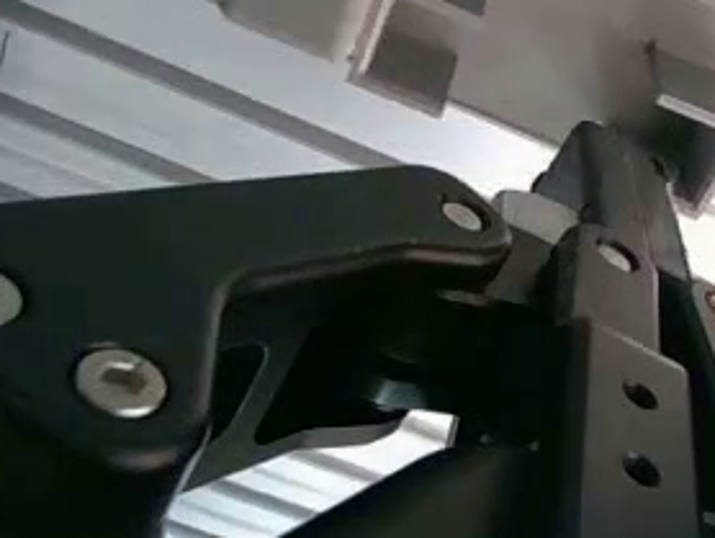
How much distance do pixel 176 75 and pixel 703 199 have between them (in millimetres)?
196

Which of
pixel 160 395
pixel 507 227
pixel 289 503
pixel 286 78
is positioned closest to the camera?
pixel 160 395

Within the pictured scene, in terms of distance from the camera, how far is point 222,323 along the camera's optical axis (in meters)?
0.092

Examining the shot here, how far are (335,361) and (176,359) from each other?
3.2 cm

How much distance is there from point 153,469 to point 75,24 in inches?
13.23

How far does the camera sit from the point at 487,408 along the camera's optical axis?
115 millimetres

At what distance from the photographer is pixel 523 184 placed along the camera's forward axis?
384 mm

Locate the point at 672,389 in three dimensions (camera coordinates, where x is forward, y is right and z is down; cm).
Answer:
(9.6, 3.0, 1.2)

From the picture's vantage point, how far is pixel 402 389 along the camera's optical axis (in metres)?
0.114

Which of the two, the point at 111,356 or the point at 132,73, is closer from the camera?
the point at 111,356

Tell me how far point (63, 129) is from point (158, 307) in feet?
1.120

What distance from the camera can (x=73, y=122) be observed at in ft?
1.334

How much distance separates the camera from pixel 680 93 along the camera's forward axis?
12.22 inches

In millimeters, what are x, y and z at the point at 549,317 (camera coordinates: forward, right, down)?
(109, 21, 5)

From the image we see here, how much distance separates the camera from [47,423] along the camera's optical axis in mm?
73

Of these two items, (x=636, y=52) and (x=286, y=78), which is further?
(x=286, y=78)

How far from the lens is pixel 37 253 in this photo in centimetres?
8.7

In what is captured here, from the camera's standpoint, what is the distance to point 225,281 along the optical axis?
92 millimetres

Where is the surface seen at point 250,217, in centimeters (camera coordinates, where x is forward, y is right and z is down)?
(10.2, -1.0, -0.5)

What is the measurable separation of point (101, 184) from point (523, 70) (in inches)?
6.86

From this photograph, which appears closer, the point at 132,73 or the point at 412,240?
the point at 412,240

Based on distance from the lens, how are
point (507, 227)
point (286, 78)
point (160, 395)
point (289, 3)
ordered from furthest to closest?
1. point (286, 78)
2. point (289, 3)
3. point (507, 227)
4. point (160, 395)

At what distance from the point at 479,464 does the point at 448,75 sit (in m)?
0.266
